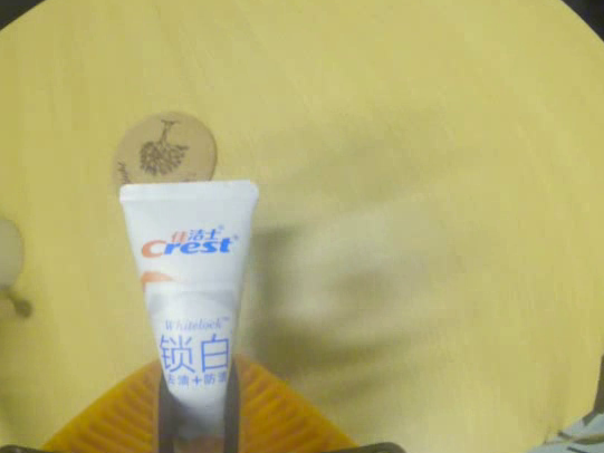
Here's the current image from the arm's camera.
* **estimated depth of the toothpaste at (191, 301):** 9.5 centimetres
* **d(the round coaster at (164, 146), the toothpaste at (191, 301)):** 22.3 centimetres
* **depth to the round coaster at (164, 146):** 27.9 centimetres
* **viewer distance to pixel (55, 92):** 31.6 centimetres
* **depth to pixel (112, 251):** 26.8 centimetres
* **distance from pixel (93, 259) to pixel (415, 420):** 29.3 centimetres
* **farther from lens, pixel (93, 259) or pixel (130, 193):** pixel (93, 259)
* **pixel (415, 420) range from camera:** 21.8 centimetres
